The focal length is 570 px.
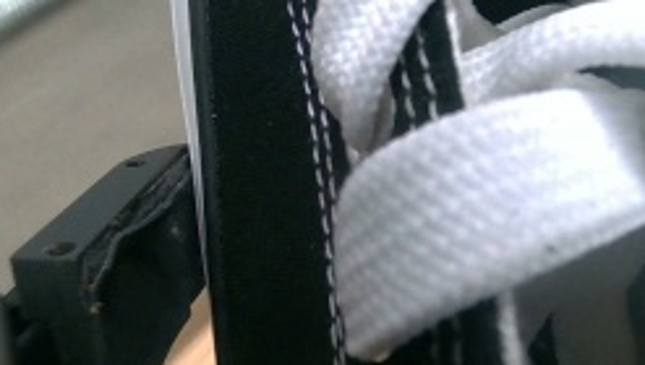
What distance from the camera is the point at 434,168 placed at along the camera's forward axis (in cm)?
5.4

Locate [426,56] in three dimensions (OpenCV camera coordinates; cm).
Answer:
(1.2, -1.4, 6.1)

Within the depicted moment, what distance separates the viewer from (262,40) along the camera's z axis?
84 mm

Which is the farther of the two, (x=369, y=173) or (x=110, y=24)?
(x=110, y=24)

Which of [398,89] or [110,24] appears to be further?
[110,24]

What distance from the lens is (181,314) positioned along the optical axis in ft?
0.305

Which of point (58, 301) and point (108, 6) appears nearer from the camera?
point (58, 301)

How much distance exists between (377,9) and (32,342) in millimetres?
58

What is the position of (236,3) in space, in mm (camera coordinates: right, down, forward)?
(-12, -26, 86)

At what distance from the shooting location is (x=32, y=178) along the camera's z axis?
1.048 ft

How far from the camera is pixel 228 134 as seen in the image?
8.8 centimetres

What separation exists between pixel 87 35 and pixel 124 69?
0.103ft

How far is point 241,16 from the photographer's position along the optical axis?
86mm

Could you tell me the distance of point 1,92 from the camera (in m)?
0.335

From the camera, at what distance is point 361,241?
5.9cm

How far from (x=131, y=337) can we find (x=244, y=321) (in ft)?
0.053
